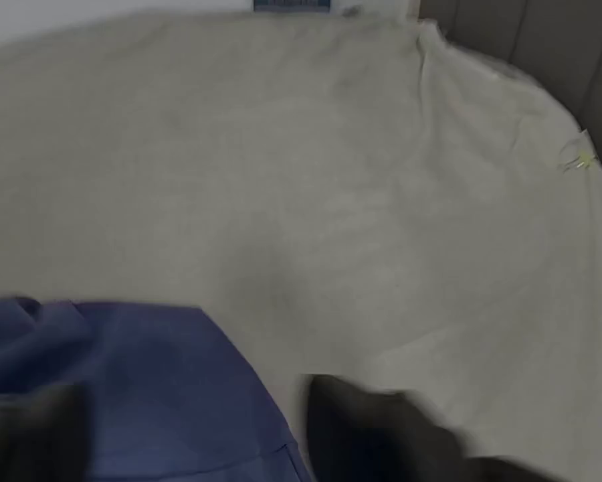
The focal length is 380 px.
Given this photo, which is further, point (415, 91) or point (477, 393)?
point (415, 91)

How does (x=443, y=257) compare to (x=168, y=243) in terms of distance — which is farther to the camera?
(x=443, y=257)

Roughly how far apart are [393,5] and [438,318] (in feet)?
2.720

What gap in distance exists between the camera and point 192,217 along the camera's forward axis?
264 mm

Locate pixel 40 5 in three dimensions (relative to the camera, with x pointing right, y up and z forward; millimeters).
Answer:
(-524, 508, 562)

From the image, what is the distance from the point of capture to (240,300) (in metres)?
0.225

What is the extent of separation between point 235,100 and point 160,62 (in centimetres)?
16.3

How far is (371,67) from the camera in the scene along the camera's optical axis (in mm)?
473

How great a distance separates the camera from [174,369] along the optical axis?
0.611 feet

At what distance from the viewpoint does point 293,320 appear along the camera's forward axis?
0.222 metres

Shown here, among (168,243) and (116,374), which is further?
(168,243)

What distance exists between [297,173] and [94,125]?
213 mm

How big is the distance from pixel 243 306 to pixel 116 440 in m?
0.105

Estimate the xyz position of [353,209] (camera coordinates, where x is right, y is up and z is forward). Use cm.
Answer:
(4.0, 2.3, 28.8)

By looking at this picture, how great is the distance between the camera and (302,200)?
289 mm

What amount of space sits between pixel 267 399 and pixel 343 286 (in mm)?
87

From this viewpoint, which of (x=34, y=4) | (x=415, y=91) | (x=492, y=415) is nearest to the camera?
(x=492, y=415)

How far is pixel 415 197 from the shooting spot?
0.306 meters

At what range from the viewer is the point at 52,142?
0.998 ft

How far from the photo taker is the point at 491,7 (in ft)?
1.640

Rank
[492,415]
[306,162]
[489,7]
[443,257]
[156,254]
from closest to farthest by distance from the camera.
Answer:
[492,415] → [156,254] → [443,257] → [306,162] → [489,7]

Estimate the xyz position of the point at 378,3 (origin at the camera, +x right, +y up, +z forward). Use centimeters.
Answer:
(21.3, 54.3, 78.1)

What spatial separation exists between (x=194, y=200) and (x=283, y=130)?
4.88 inches
